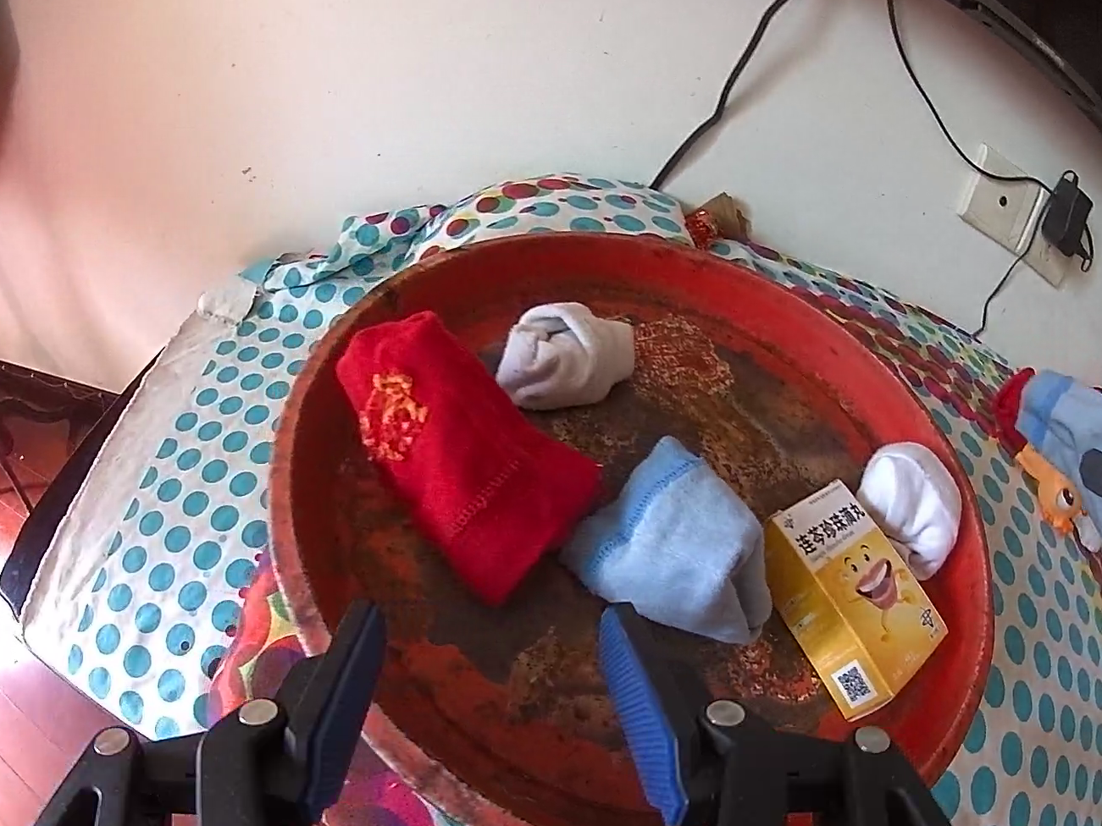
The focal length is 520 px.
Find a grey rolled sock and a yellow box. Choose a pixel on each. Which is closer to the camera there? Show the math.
Grey rolled sock: pixel (563, 354), depth ≈ 21.6 cm
Yellow box: pixel (851, 599), depth ≈ 15.1 cm
Depths: 15.1 < 21.6
Answer: yellow box
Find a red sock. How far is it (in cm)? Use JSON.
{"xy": [457, 455], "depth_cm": 16.4}
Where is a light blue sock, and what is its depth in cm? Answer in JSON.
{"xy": [669, 548], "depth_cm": 15.4}
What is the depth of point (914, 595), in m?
0.151
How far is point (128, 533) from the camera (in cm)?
34.7
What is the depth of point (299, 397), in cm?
18.6
